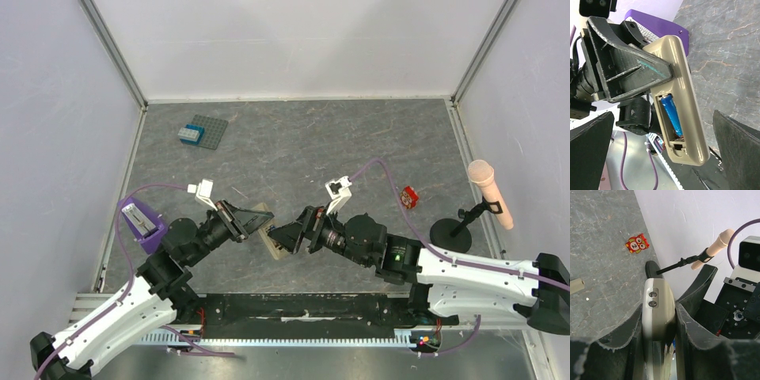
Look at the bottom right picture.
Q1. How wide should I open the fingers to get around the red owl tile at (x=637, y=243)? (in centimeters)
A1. My estimate is 7.2 centimeters.

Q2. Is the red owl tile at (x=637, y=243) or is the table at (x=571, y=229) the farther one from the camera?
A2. The red owl tile, by depth.

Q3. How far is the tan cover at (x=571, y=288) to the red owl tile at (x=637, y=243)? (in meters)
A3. That's roughly 0.283 meters.

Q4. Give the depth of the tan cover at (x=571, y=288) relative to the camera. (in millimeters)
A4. 338 millimeters, roughly.

